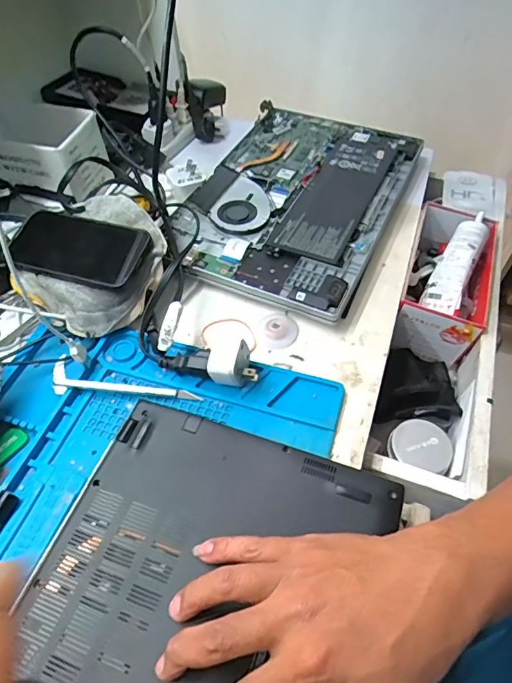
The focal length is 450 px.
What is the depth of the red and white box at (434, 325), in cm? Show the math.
Edge pixels: (466, 214), (427, 360)
Real size ~ 18.7 cm
Apparent size = sqrt((466 - 427)**2 + (360 - 214)**2) = 151 px
Depth = focal length * real size / apparent size = 450 * 18.7 / 151 = 55.7 cm
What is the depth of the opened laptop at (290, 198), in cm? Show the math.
Edge pixels: (189, 194), (370, 258)
Real size ~ 24.7 cm
Apparent size = sqrt((370 - 189)**2 + (258 - 194)**2) = 192 px
Depth = focal length * real size / apparent size = 450 * 24.7 / 192 = 57.9 cm
